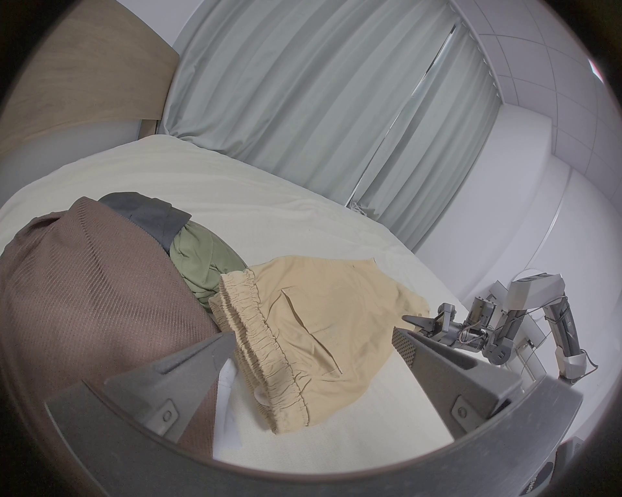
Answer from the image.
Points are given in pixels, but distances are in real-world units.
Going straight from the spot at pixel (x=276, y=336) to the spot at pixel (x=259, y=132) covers 1126 millimetres.
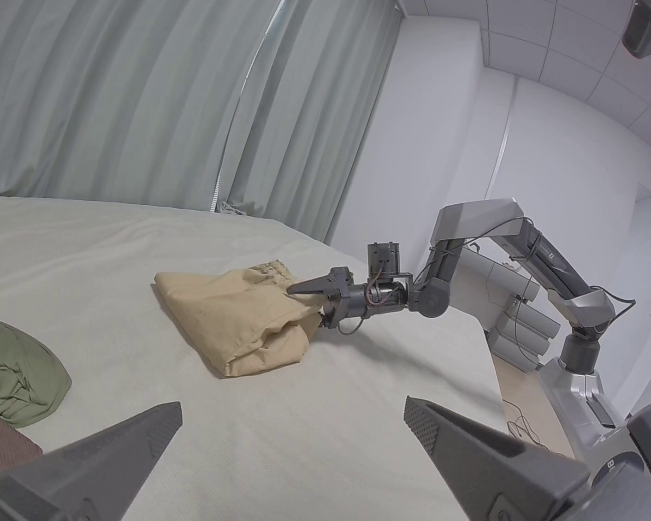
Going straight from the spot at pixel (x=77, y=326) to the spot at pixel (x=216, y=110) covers 1230 millimetres.
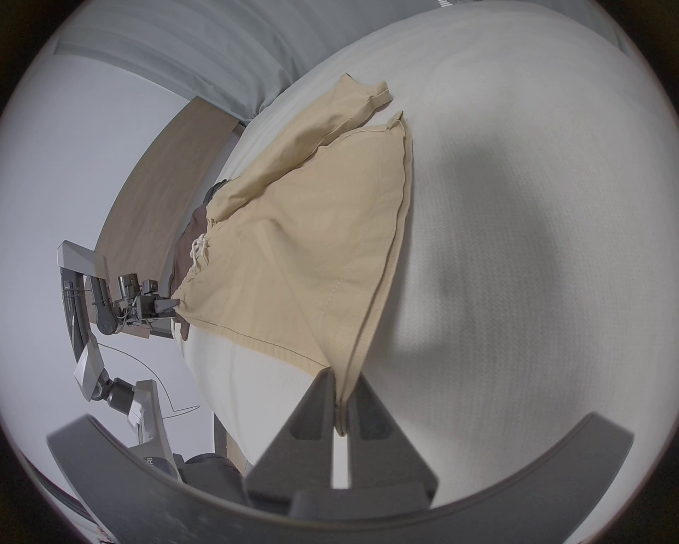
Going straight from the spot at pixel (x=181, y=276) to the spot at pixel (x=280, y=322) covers 494 millimetres.
